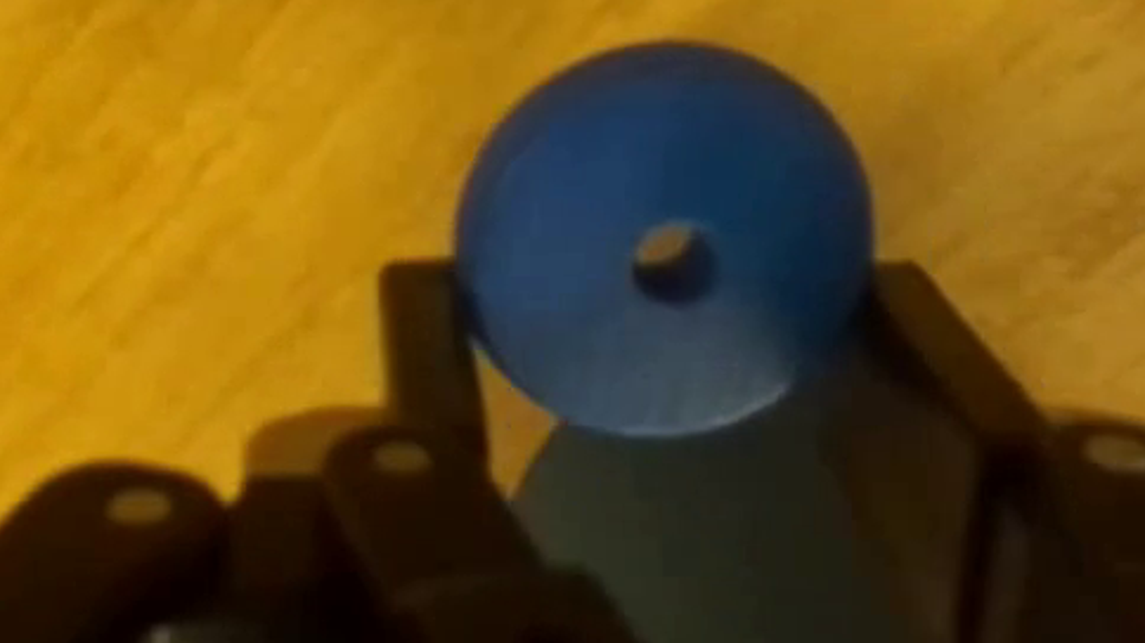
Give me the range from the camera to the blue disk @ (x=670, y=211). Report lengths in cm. 16.1 centimeters.
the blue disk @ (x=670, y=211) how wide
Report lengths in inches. 1.5 inches or so.
